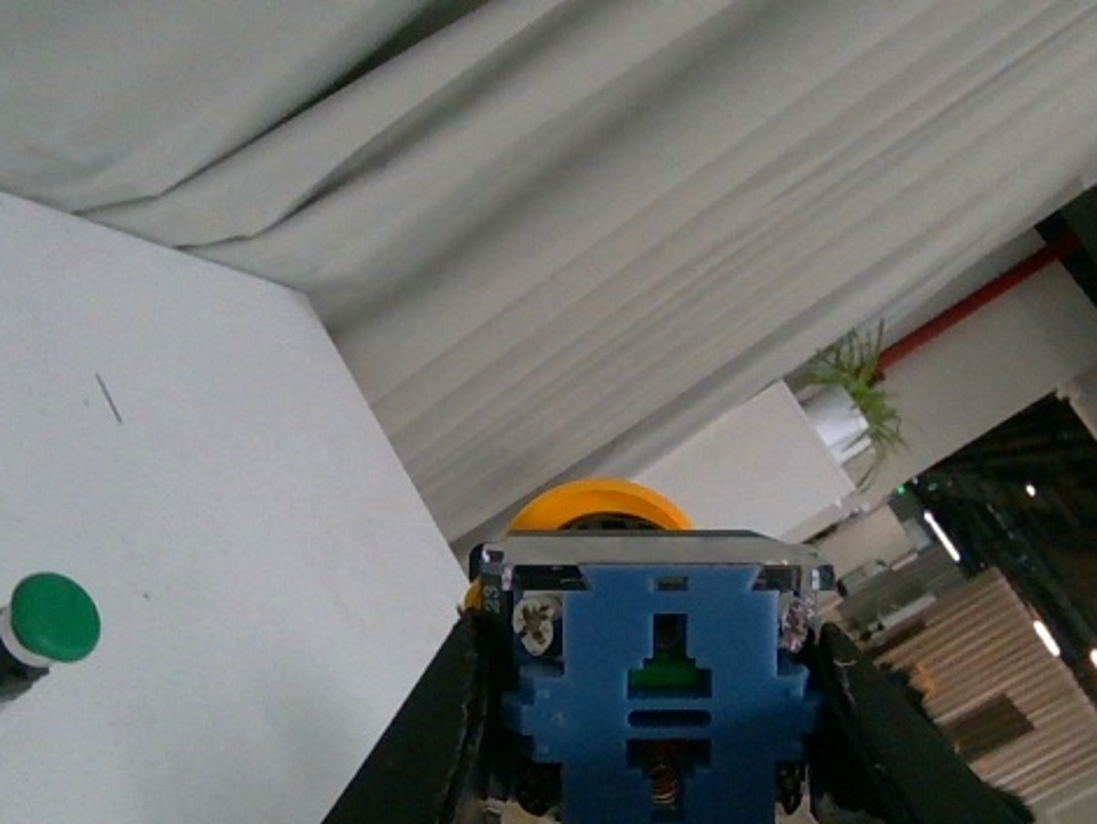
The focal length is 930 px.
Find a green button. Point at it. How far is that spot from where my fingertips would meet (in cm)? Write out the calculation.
Where the fingertips would meet: at (632, 620), depth: about 10.2 cm
Green button: at (54, 619), depth: about 35.1 cm
Ahead = object depth - fingertip depth = 35.1 - 10.2 = 24.9 cm
Right of the fingertips: about -19.7 cm
Down from the fingertips: about 5.3 cm
Total distance = sqrt(ahead^2 + right^2 + down^2) = sqrt(24.9^2 + (-19.7)^2 + 5.3^2) = 32.2 cm
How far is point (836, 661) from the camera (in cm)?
8.9
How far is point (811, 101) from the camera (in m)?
0.984
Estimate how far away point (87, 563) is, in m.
0.488
